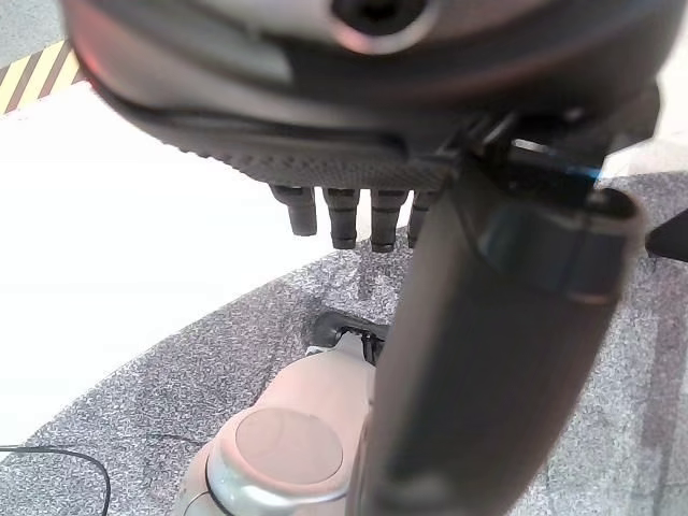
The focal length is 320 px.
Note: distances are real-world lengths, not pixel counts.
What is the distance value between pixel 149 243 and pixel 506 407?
0.570 meters

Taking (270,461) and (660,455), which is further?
(660,455)

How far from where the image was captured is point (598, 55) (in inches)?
1.93

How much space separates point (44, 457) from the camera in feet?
1.610

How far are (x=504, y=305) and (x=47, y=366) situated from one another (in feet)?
2.225

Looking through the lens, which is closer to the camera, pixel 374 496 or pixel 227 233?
pixel 374 496

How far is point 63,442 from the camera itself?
492 millimetres

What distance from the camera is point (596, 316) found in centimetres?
5.3

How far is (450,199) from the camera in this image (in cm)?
5.9

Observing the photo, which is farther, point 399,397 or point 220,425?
point 220,425

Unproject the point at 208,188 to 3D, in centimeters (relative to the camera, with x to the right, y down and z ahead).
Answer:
(-23.5, -12.6, 51.1)

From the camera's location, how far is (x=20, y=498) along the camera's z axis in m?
0.488

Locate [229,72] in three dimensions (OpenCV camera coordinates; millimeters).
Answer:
(-20, -30, 50)

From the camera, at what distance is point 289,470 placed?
171 mm

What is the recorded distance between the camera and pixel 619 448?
509mm

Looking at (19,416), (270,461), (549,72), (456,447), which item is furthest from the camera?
(19,416)

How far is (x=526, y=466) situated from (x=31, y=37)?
2.820 ft

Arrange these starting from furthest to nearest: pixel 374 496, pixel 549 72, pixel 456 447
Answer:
pixel 374 496 → pixel 456 447 → pixel 549 72

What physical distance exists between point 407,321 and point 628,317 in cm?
59.8

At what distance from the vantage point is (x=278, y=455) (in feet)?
0.573

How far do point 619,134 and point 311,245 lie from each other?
0.465 meters

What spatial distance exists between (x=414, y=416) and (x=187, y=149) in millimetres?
72

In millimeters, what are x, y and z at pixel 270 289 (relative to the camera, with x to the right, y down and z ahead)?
(-138, 30, 506)
